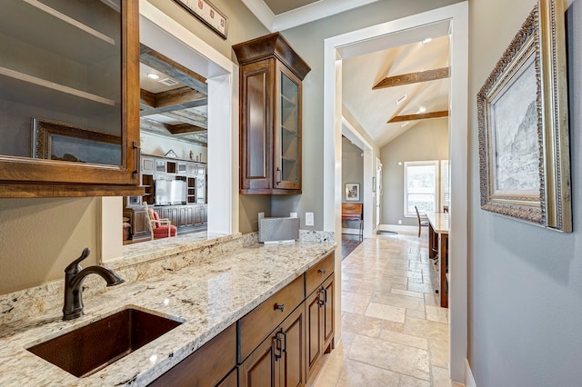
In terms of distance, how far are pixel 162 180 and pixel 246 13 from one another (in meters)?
6.09

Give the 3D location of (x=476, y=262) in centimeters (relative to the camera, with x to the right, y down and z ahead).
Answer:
(122, 45, 169)

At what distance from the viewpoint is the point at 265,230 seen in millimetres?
2162

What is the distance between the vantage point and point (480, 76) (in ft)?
5.29

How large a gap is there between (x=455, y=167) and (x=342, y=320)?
1.91 metres

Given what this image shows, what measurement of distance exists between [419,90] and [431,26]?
487 cm

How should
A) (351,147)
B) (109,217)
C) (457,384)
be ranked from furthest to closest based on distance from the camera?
1. (351,147)
2. (457,384)
3. (109,217)

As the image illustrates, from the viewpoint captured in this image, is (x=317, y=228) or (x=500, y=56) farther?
(x=317, y=228)

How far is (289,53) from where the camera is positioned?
202 cm

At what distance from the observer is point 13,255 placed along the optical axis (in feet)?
2.99

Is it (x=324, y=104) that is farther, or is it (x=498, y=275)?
(x=324, y=104)

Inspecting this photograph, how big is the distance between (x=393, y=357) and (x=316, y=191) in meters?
1.54

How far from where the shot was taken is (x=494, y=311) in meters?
1.33

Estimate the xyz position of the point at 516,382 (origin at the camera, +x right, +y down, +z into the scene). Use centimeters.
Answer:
(91, 77, 105)

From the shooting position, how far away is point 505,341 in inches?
46.0

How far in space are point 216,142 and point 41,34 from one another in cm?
122

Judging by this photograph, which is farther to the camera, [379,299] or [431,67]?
[431,67]

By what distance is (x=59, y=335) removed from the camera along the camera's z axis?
2.73 feet

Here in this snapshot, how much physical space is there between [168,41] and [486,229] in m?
2.16

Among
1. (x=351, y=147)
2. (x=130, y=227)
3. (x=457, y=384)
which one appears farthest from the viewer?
(x=351, y=147)

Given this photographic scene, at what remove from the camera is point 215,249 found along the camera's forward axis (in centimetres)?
180

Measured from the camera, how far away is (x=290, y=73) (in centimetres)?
216

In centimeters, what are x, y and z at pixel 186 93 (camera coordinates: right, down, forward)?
(-167, -161, 412)
